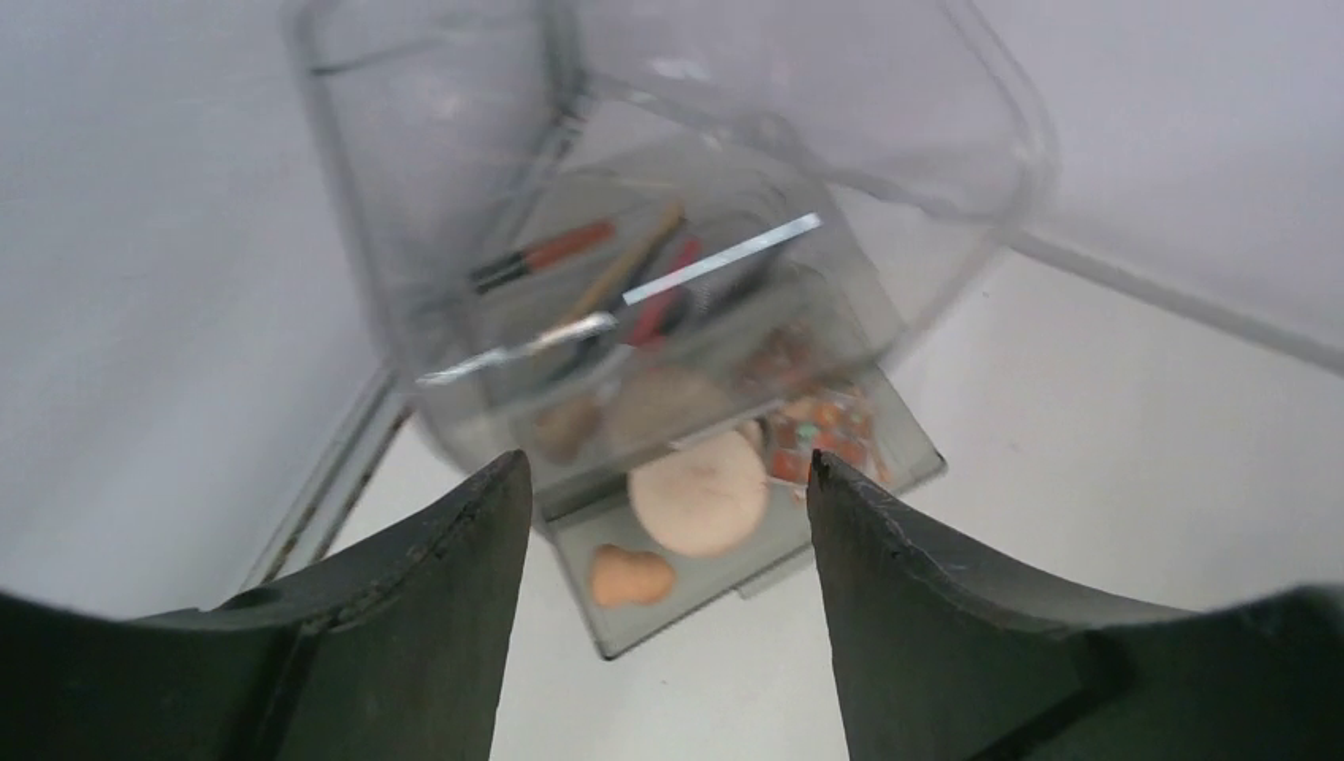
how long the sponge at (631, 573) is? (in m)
Probably 0.052 m.
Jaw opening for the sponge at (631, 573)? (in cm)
Probably around 3.3 cm.
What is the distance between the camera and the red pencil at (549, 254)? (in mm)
Maybe 457 mm.
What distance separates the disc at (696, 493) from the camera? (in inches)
Approximately 17.4 in.
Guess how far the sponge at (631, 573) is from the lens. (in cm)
It's 41.4 cm away.
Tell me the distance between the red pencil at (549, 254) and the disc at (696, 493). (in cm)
Roughly 18.7 cm.
